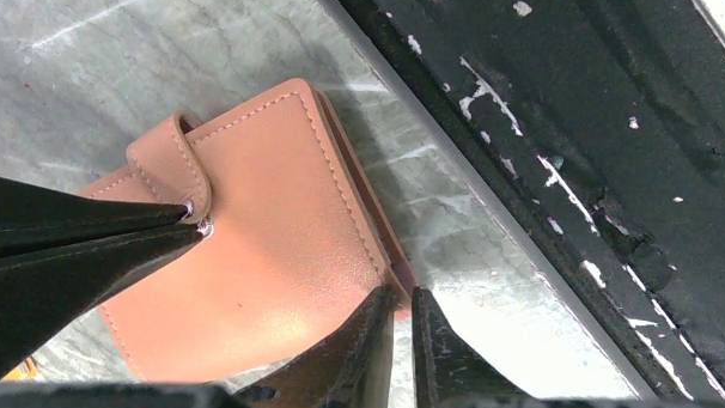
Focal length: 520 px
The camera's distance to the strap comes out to 15 cm.
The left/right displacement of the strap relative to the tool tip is 7 cm to the left.
